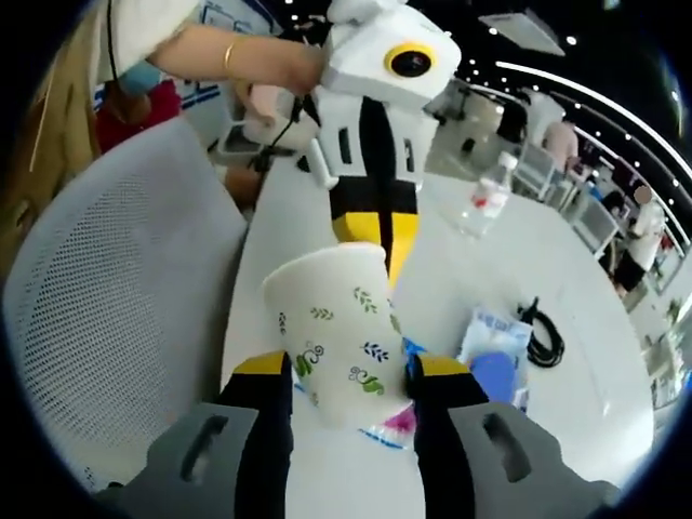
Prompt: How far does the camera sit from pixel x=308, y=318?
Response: Approximately 9.0 cm.

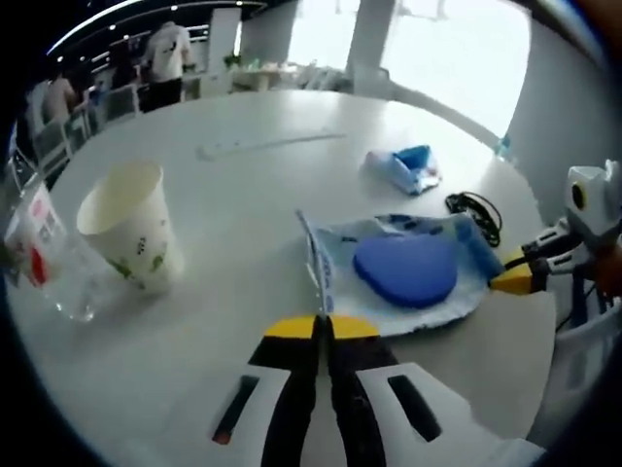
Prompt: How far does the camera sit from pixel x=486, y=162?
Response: Approximately 64.0 cm.

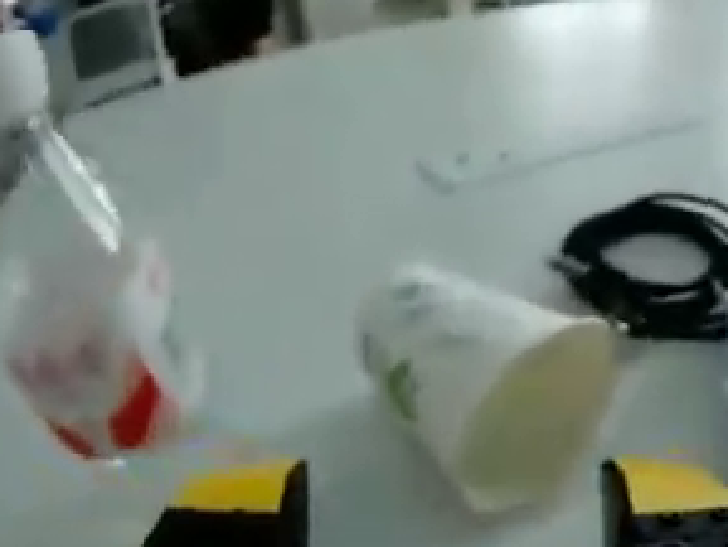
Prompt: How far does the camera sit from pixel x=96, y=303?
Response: Approximately 12.0 cm.

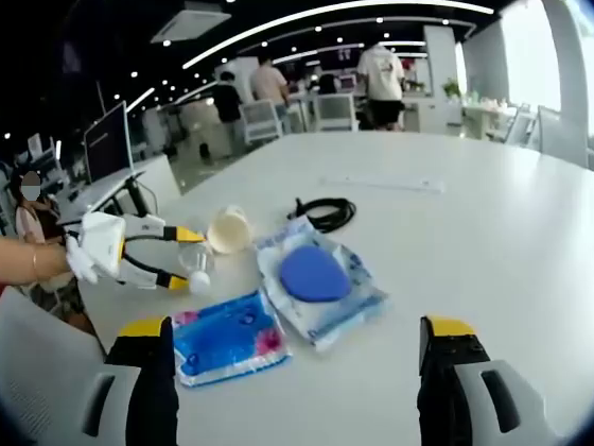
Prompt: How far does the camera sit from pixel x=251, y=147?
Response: Approximately 304.2 cm.

